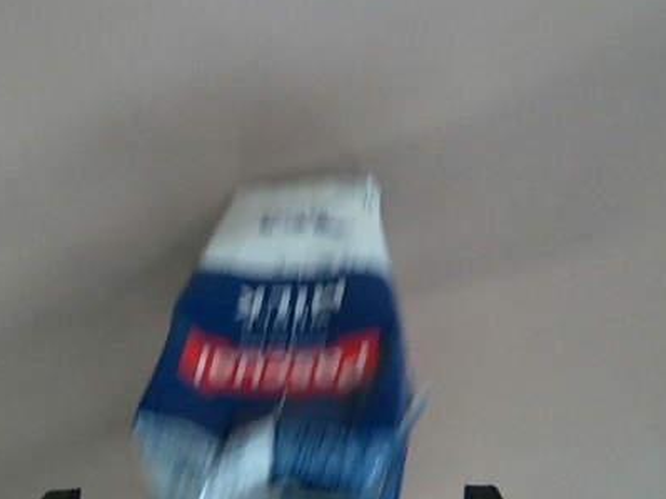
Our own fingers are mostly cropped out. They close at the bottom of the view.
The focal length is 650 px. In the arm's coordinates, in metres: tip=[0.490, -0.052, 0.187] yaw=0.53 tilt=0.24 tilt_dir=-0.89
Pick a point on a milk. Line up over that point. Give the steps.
Milk: pixel (277, 429)
Where the gripper would land: (273, 498)
Offset right in the picture ~ 0.002 m
Offset up in the picture ~ 0.024 m
Picture right, in the arm's axes = (cos(yaw), sin(yaw)) = (cos(0.53), sin(0.53)) = (0.863, 0.506)
Picture up, in the arm's axes = (-sin(yaw), cos(yaw)) = (-0.506, 0.863)
Move = offset right * picture right + offset up * picture up = 0.002 * (0.863, 0.506) + 0.024 * (-0.506, 0.863) = (-0.010, 0.022) m
New position = tip + move = (0.490, -0.052) + (-0.010, 0.022) = (0.480, -0.030) m
Distance to move = sqrt((-0.010)**2 + 0.022**2) = 0.024 m
Lined up to begin with (within 0.02 m)? 0.024 >= 0.02, so no
